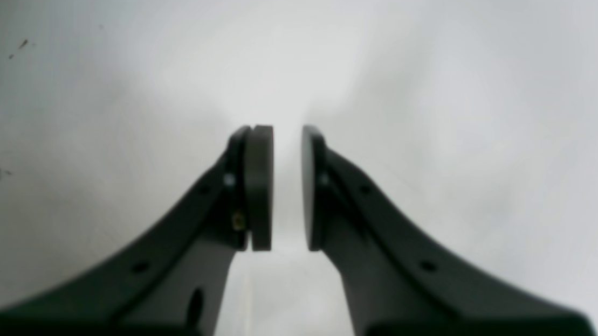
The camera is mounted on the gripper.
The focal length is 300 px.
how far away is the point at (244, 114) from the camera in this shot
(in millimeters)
225
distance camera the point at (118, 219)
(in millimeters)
223
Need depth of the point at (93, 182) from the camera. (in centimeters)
22.6
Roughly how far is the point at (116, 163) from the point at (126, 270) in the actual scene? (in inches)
8.1
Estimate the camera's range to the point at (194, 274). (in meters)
0.069
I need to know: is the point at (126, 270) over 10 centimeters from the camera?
Nope.
